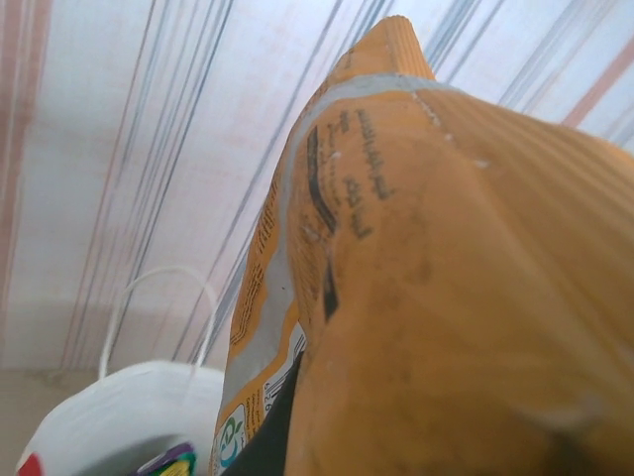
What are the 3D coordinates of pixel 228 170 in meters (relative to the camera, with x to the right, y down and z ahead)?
(-0.092, -0.071, 0.422)

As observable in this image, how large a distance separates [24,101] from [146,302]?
0.27 metres

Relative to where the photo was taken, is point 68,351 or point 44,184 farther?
point 68,351

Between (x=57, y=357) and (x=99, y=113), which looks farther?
(x=57, y=357)

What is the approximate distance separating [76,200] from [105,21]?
0.17 m

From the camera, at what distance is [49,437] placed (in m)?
0.24

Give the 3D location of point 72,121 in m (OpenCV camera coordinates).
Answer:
(-0.215, -0.102, 0.342)

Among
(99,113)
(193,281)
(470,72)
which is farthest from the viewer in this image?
(193,281)

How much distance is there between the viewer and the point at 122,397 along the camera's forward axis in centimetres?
30.1

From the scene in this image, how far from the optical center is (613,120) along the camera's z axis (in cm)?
57.0

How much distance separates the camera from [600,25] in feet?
1.50

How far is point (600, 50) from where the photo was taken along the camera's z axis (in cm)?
48.1

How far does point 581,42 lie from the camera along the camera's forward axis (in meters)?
0.47

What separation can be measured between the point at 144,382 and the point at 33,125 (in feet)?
0.79

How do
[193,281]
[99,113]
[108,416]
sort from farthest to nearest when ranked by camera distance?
[193,281], [99,113], [108,416]

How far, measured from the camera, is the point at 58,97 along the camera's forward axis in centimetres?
32.7

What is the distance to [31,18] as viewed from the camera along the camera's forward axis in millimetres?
290

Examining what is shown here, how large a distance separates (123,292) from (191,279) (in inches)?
3.26

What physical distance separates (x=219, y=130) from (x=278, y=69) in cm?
8.4

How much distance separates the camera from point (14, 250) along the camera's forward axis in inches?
15.65

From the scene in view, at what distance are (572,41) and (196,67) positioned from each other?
0.44 m

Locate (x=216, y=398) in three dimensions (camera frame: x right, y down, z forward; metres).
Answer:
(-0.084, 0.142, 0.336)

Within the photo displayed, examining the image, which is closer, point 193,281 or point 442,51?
point 442,51
